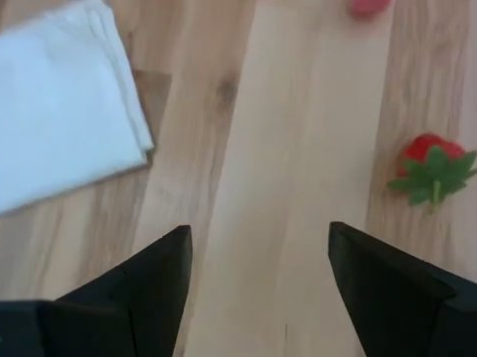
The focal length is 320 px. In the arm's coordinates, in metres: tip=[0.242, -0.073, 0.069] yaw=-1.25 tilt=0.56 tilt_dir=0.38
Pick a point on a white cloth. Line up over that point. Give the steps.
White cloth: pixel (7, 119)
Going straight down, the gripper lands at: (251, 243)
Gap right in the picture ~ -0.160 m
Gap up in the picture ~ 0.080 m
Picture right, in the arm's axes = (cos(yaw), sin(yaw)) = (cos(-1.25), sin(-1.25)) = (0.315, -0.949)
Picture up, in the arm's axes = (-sin(yaw), cos(yaw)) = (0.949, 0.315)
Move = gap right * picture right + gap up * picture up = -0.160 * (0.315, -0.949) + 0.080 * (0.949, 0.315) = (0.026, 0.177) m
Goal = tip + move = (0.242, -0.073) + (0.026, 0.177) = (0.268, 0.104) m
Length of the move = sqrt(0.026**2 + 0.177**2) = 0.179 m
Lined up already (within 0.02 m)? 0.179 >= 0.02, so no
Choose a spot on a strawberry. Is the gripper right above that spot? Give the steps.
Strawberry: pixel (431, 164)
Going straight down, the gripper lands at: (251, 243)
Gap right in the picture ~ 0.093 m
Gap up in the picture ~ 0.038 m
Picture right, in the arm's axes = (cos(yaw), sin(yaw)) = (cos(-1.25), sin(-1.25)) = (0.315, -0.949)
Picture up, in the arm's axes = (-sin(yaw), cos(yaw)) = (0.949, 0.315)
Move = gap right * picture right + gap up * picture up = 0.093 * (0.315, -0.949) + 0.038 * (0.949, 0.315) = (0.065, -0.076) m
Goal = tip + move = (0.242, -0.073) + (0.065, -0.076) = (0.307, -0.149) m
Length of the move = sqrt(0.065**2 + (-0.076)**2) = 0.100 m
Lined up (within 0.02 m)? 0.100 >= 0.02, so no
